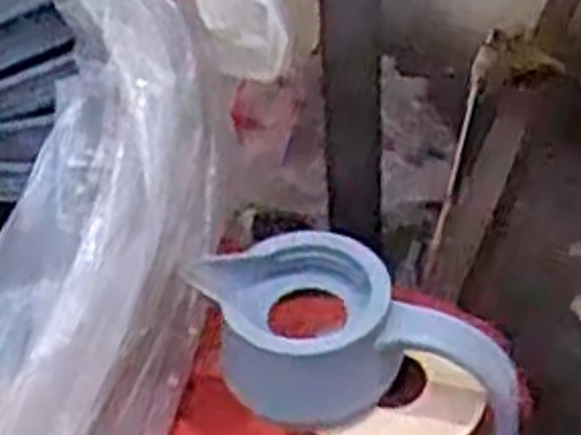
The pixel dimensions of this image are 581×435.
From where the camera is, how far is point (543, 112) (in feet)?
4.151

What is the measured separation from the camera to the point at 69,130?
1.983 ft

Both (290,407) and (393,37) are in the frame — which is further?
(393,37)

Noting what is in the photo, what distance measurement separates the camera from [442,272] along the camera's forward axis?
1.288 metres

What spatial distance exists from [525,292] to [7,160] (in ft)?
2.327

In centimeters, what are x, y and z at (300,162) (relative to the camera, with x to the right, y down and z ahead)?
(1.1, -6.0, 128.2)

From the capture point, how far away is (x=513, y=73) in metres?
1.267

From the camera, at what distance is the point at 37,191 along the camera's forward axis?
602 millimetres

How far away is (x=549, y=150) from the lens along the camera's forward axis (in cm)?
125.8

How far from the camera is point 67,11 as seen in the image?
62.8 centimetres

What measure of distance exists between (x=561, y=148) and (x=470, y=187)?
10.4 cm

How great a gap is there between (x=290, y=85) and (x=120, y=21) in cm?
67.3

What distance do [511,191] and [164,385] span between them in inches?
28.19

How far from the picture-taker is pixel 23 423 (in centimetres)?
54.4

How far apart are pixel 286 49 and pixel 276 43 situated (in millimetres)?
12

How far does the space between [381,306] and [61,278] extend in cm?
16.0

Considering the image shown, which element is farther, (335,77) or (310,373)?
(335,77)

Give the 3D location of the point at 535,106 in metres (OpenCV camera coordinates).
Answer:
(0.262, -0.119, 1.256)

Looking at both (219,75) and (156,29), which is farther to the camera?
(219,75)

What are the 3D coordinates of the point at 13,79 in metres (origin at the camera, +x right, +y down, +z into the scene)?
(-0.164, -0.082, 0.699)

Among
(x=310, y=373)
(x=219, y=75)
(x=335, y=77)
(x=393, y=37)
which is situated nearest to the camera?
(x=310, y=373)

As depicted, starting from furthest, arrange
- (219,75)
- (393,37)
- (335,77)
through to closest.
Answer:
(393,37) > (219,75) > (335,77)

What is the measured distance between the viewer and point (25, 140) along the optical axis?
0.711 m
